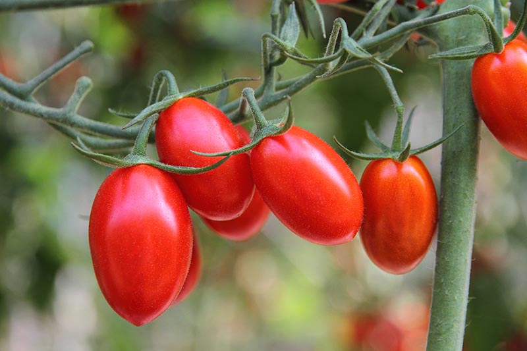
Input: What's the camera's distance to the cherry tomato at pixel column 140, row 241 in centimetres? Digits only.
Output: 26.4
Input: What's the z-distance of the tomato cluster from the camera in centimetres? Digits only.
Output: 27.8
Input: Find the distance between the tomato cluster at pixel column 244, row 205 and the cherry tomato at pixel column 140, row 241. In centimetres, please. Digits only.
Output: 3.0
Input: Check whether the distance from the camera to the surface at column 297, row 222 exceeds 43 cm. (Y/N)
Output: N
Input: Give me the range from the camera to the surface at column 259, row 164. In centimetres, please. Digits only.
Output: 27.2
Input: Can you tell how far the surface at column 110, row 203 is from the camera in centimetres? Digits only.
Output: 26.7
